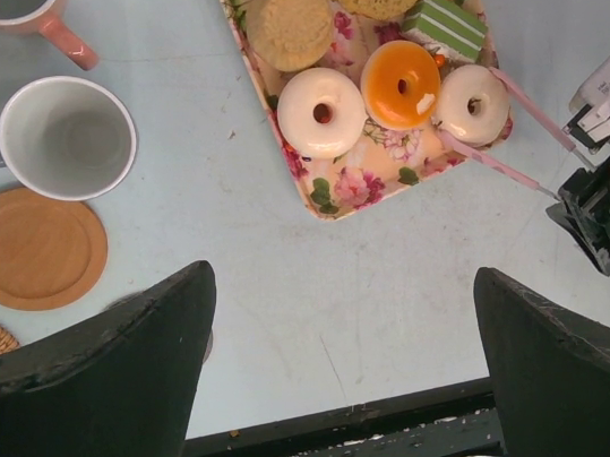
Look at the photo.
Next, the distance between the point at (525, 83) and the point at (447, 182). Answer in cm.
about 12.7 centimeters
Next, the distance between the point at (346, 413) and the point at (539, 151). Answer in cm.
about 31.5 centimeters
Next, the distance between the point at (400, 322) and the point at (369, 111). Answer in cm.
about 19.6 centimeters
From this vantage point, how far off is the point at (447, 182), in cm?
about 44.1 centimeters
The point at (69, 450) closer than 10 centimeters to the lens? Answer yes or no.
yes
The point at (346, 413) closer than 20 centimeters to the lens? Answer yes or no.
no
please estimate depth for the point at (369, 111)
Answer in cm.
about 38.4 centimeters
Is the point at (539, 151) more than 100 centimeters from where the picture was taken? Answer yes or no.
no
